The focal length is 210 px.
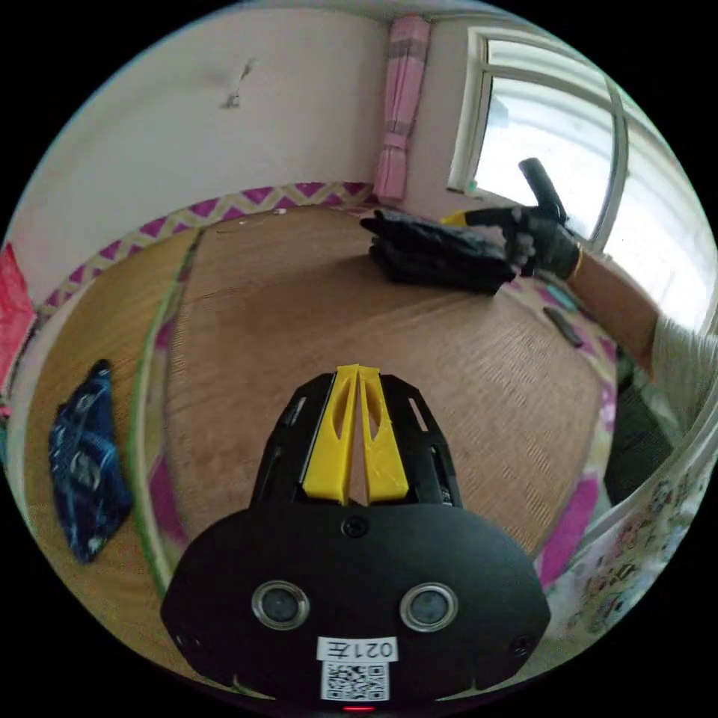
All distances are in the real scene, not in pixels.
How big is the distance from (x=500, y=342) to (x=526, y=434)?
9.41 inches

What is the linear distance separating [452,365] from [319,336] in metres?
0.26

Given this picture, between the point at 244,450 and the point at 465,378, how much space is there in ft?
1.26

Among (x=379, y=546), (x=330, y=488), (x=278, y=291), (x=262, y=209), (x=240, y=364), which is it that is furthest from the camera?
(x=262, y=209)

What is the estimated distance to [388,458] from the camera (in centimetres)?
7.1

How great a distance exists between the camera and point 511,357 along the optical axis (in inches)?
16.43

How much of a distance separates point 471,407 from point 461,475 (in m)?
0.12

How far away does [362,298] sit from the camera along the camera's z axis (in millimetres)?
506

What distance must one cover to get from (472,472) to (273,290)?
0.58 m

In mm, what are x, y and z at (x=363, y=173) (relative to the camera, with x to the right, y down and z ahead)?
(6, -1739, 1463)

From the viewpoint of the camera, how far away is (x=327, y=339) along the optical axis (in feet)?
1.32

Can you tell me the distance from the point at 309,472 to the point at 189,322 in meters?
0.54

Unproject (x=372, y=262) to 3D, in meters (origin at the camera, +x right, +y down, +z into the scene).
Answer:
(0.033, -0.345, 0.665)

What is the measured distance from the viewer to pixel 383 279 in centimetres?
58.5

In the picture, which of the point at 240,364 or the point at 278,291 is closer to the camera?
the point at 240,364

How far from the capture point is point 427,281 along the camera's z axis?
1.879ft

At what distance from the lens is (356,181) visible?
4.905 feet

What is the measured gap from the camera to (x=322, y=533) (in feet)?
0.14

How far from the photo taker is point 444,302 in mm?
530

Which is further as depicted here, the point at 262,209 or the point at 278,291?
the point at 262,209

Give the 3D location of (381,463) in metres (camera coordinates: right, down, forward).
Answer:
(0.007, 0.035, 0.069)

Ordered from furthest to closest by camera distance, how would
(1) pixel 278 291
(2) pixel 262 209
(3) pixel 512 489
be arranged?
(2) pixel 262 209
(1) pixel 278 291
(3) pixel 512 489
